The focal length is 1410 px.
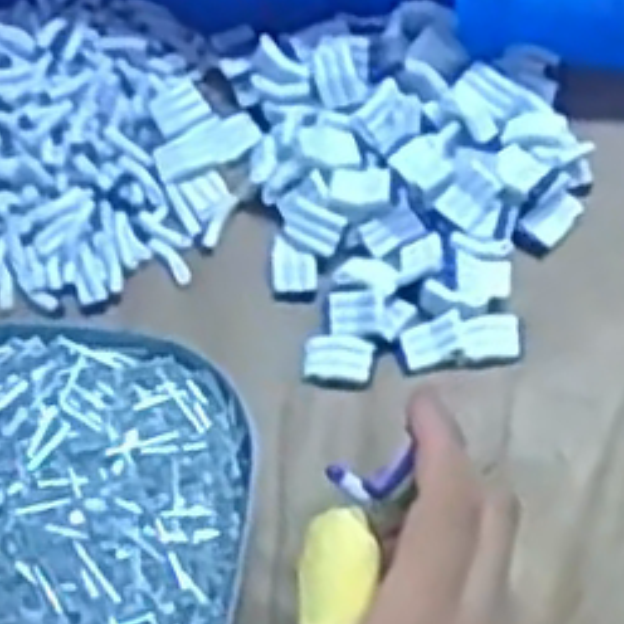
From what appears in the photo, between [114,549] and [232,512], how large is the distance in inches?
1.62

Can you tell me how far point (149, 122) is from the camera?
0.573 m

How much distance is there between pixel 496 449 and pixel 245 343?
0.106 metres

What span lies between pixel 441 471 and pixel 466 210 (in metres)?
0.136

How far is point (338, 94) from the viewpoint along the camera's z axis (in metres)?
0.563

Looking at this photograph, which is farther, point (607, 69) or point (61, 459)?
point (607, 69)

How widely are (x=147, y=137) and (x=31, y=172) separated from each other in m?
0.048

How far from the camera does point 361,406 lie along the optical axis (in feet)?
1.742

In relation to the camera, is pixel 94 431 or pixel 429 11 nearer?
pixel 94 431

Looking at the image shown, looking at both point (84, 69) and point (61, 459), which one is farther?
point (84, 69)

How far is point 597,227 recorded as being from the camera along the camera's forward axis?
1.785 ft

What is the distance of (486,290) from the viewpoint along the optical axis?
1.735 feet

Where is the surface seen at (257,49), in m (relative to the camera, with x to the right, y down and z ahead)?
(-0.022, -0.108, 0.576)

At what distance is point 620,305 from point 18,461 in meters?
0.225

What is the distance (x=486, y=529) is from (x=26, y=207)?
0.793 ft

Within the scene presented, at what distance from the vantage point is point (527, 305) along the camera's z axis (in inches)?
20.97

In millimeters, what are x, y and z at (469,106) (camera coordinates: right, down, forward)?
(63, -82, 560)

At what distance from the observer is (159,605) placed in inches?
18.73

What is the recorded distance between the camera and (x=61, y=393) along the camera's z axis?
1.688 ft

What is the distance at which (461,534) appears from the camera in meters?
0.426

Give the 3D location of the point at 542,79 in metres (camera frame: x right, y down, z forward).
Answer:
(0.093, -0.094, 0.564)
